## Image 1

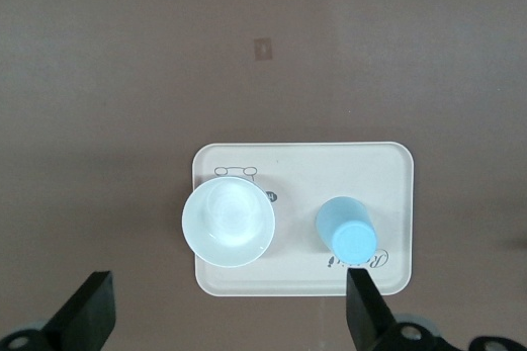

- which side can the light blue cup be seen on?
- right
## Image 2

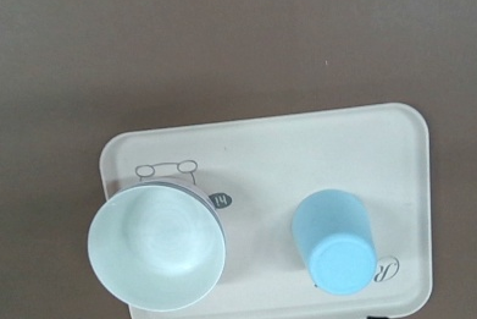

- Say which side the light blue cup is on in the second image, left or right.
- right
